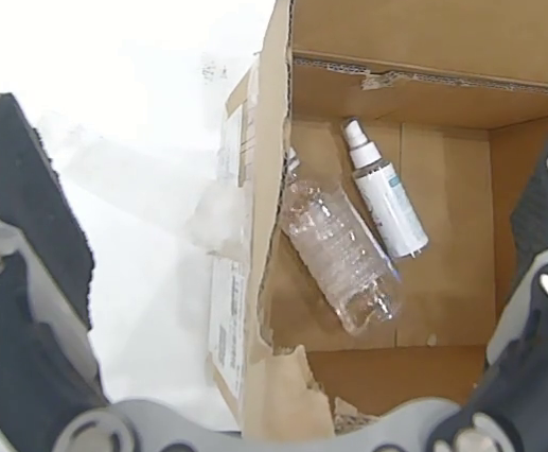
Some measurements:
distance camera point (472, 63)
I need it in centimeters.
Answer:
approximately 35.4 centimeters
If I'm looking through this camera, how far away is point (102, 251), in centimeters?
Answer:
approximately 44.9 centimeters
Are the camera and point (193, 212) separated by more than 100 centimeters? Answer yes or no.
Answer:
no
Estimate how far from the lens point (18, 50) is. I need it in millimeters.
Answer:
approximately 421 millimeters
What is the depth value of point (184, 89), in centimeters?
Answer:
approximately 46.1 centimeters
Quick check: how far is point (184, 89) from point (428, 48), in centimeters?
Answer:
approximately 23.0 centimeters
